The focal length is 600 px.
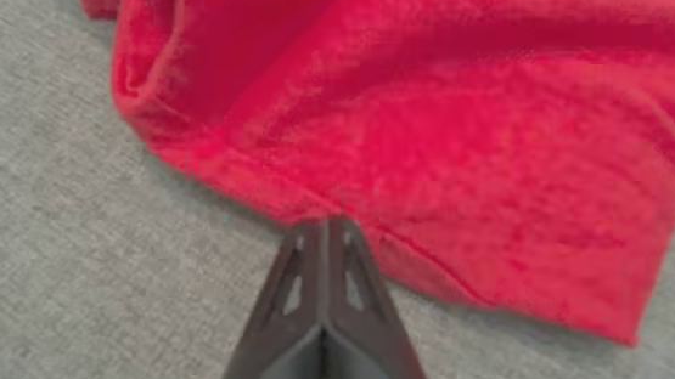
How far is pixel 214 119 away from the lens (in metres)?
0.109

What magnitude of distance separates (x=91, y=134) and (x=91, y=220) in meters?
0.021

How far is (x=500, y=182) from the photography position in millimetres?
104

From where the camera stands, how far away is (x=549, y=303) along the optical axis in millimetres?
103

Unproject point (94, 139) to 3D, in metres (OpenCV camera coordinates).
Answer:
(-0.053, -0.011, 0.128)

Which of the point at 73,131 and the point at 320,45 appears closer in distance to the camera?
the point at 320,45

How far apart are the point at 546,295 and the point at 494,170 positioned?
23 mm

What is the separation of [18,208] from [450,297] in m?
0.088

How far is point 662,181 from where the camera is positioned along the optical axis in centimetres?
10.4

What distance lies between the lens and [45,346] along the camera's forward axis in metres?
0.108

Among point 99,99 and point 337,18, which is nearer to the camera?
point 337,18

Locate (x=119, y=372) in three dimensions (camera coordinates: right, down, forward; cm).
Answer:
(-4.0, 3.3, 10.7)

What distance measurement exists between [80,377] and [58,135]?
2.09 inches

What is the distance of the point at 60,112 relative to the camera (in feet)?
0.429

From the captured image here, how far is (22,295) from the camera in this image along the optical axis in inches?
4.42

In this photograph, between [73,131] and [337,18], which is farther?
[73,131]

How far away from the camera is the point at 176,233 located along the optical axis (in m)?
0.119

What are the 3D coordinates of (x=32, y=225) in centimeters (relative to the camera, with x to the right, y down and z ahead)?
(-6.2, 0.7, 11.9)

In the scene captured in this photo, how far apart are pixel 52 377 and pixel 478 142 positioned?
8.7 cm

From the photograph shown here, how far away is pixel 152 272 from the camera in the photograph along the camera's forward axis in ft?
0.377
